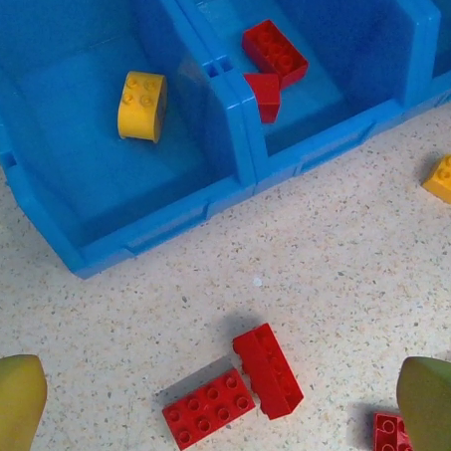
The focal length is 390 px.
Q1. Which way — left or right — should the gripper slide to line up with the red lego located at (275, 384)?
A1. right

Q2. In screen terms, is the yellow brick located at (449, 181) up or down from the red lego located at (275, 384)?
A2. up

Q3. Is the yellow brick located at (449, 181) on the right-hand or left-hand side of the red lego located at (275, 384) in this picture?
A3. right

